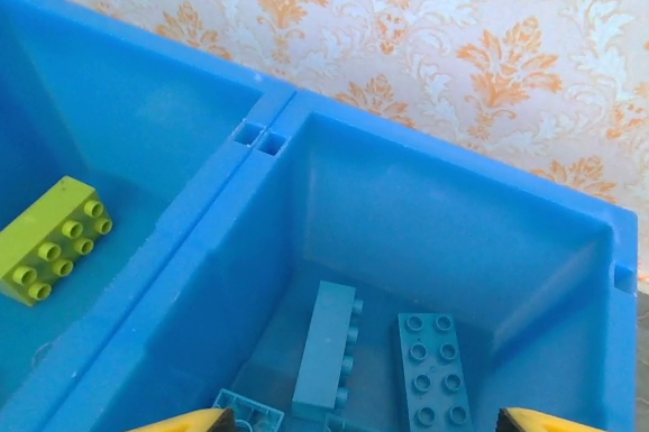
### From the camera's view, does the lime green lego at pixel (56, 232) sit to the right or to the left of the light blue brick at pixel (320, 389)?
left

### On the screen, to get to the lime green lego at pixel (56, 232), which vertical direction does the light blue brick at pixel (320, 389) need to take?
up

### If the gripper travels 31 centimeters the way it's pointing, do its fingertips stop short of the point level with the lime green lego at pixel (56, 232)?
no

